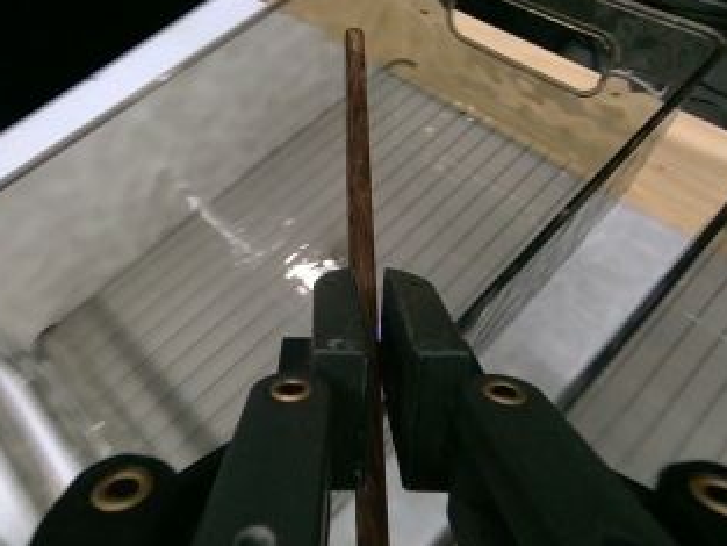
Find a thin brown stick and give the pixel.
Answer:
(361,168)

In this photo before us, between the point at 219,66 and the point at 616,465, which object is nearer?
the point at 616,465

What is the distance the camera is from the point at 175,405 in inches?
7.97

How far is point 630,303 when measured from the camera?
0.716 ft

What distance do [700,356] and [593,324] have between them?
0.039 meters

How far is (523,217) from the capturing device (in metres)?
0.242

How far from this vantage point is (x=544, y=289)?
0.729 ft

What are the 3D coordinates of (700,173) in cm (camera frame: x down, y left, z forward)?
(-4.7, -15.9, 25.3)

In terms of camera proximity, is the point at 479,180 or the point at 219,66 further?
the point at 479,180

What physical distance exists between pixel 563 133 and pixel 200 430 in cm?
21.6

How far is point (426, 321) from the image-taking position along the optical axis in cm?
8.2

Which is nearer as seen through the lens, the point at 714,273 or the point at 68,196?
the point at 68,196

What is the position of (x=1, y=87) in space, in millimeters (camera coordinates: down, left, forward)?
(-132, 256, 333)

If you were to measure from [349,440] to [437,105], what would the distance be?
0.239 meters

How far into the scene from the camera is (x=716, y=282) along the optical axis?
0.223 meters

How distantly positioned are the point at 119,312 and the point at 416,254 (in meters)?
0.140

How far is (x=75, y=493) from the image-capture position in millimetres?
52

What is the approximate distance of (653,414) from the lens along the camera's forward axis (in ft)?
0.642
